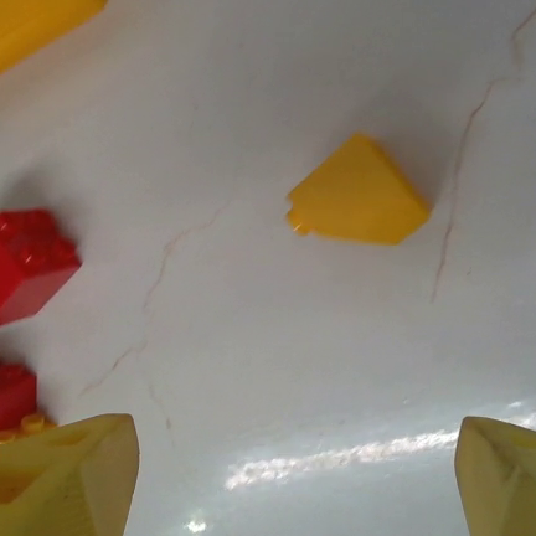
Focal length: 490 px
Prompt: If a vertical line swept across the image from right to left, which would it hit last: the yellow lego at (357, 196) or the red lego at (10, 259)?
Response: The red lego

Prompt: Would the yellow lego at (357, 196) sit on the left once the photo is rotated through 180 degrees?
Response: Yes

Prompt: Does the right side of the frame lie nearer to the red lego at (10, 259) than the left side does?
Response: No

